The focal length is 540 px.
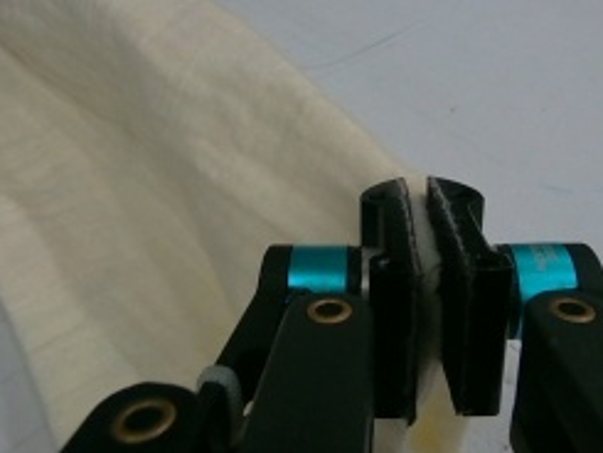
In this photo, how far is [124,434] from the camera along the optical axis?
0.06 meters

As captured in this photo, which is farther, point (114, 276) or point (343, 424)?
point (114, 276)

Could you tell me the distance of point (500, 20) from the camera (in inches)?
10.71

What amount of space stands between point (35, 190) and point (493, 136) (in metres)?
0.18

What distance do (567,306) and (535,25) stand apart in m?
0.25

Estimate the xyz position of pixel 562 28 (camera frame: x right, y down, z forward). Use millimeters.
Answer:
(138, -105, 266)

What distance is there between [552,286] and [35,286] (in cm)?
15.6

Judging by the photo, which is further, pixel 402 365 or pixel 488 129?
pixel 488 129

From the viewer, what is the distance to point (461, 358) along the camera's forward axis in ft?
0.25

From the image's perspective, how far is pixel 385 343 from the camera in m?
0.08

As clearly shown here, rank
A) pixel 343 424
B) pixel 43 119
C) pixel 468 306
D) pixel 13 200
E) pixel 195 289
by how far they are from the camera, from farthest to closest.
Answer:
pixel 43 119, pixel 13 200, pixel 195 289, pixel 468 306, pixel 343 424

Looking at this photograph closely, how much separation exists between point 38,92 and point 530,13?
247 mm

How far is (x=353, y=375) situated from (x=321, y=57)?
21.8 centimetres

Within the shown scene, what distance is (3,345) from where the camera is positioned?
6.43 inches

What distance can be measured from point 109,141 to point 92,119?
15mm

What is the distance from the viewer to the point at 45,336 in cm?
16.4

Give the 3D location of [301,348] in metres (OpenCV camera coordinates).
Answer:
(0.000, 0.014, 0.063)

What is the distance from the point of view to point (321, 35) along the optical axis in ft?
0.87

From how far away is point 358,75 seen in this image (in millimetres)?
243

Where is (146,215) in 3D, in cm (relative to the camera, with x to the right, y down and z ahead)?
(-5.2, -0.4, 19.0)

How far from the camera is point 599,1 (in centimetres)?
28.3

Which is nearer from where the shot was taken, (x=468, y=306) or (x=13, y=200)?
(x=468, y=306)

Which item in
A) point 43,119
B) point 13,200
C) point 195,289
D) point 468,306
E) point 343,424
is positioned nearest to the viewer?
point 343,424
